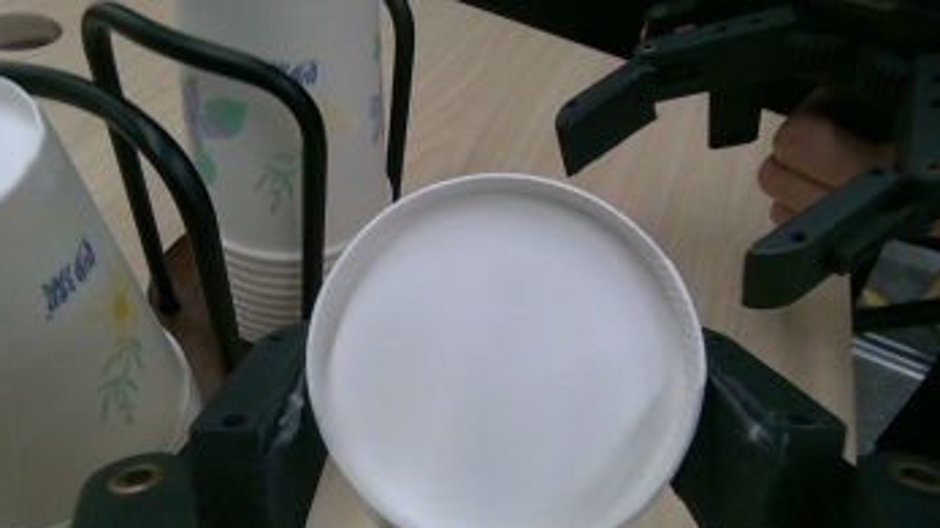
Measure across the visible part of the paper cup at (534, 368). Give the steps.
Real size ~ 5.1 cm
Edges: (307, 368), (702, 368)
Size in the image = 702 - 307 = 395 px
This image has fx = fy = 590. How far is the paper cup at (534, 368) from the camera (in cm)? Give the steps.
Distance from the camera = focal length * real size / size in the image = 590 * 5.1 / 395 = 7.6 cm
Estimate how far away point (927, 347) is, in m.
1.23
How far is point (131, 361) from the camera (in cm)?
13.0
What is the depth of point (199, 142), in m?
0.17
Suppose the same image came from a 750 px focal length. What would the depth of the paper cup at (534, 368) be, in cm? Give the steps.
Distance from the camera = focal length * real size / size in the image = 750 * 5.1 / 395 = 9.7 cm
